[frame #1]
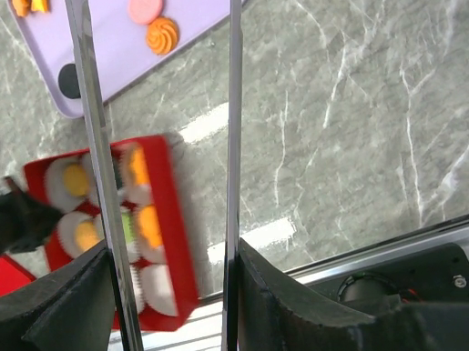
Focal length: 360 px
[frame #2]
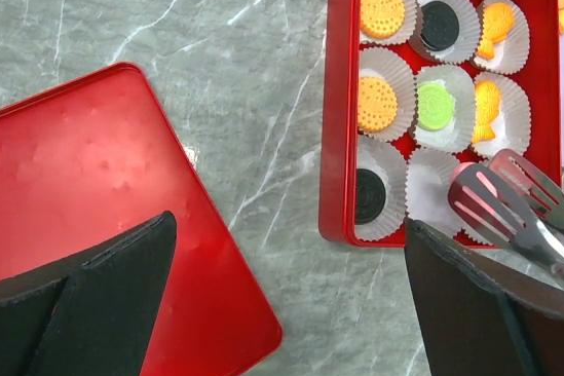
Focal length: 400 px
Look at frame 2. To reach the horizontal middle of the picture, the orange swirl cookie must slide left.
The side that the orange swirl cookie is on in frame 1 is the left.
